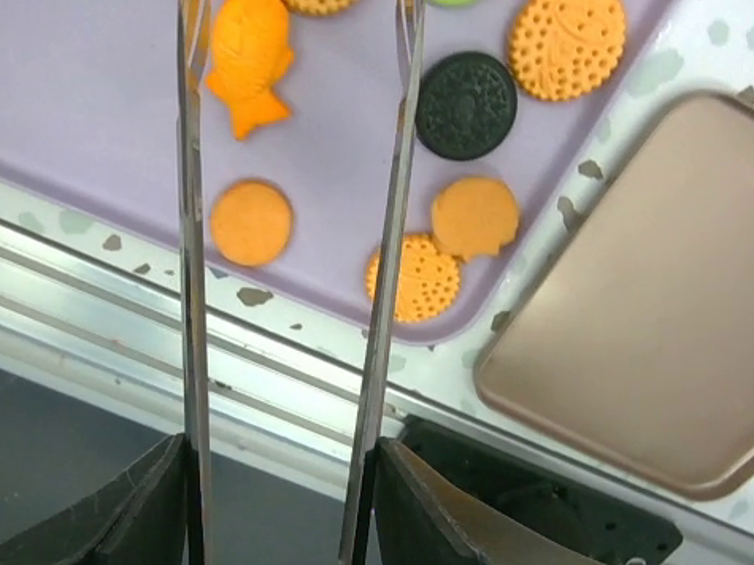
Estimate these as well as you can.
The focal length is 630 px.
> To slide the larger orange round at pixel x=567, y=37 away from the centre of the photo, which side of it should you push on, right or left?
left
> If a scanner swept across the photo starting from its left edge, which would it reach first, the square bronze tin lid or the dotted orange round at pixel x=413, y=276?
the dotted orange round
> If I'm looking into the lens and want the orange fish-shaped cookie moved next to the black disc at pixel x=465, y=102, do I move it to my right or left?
left
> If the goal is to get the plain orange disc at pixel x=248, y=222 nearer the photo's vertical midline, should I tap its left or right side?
left
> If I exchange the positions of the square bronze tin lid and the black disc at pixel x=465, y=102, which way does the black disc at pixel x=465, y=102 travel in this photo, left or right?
right
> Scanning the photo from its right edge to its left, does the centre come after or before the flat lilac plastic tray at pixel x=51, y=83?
before
